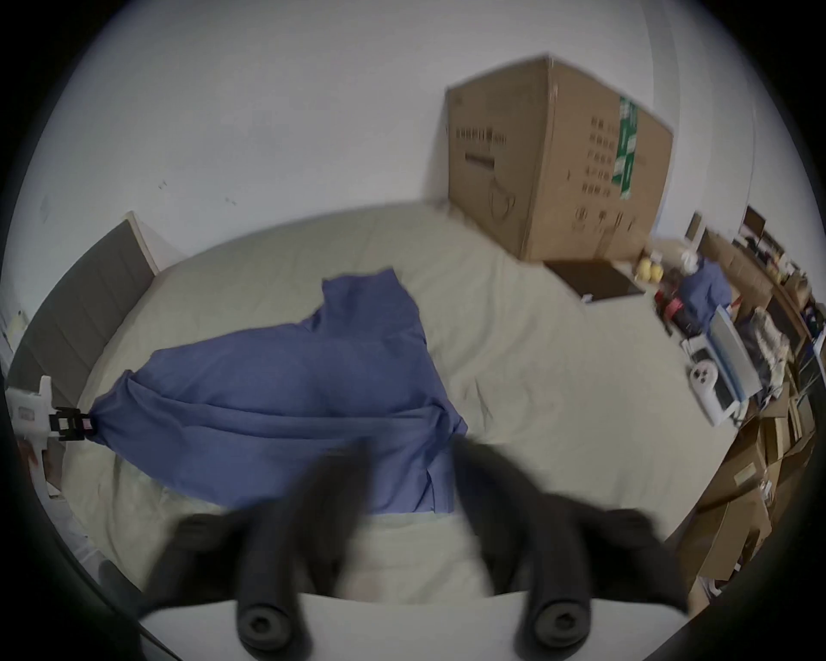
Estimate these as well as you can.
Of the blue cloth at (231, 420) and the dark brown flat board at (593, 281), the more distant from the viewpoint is the dark brown flat board.
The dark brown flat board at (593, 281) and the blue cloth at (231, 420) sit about 0.773 m from each other.
